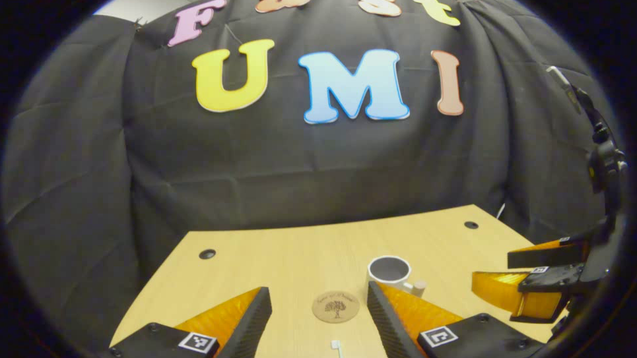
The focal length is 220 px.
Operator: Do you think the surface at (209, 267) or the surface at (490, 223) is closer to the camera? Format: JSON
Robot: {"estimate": "surface at (209, 267)"}
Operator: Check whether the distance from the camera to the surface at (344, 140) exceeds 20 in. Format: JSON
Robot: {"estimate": true}
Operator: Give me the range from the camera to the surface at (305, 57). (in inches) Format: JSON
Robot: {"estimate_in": 25.5}
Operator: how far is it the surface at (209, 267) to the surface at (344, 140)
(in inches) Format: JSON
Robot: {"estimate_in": 25.6}
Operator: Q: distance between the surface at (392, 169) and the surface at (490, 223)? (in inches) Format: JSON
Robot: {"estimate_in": 18.8}
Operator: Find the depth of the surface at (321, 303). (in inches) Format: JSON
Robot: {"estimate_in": 13.8}
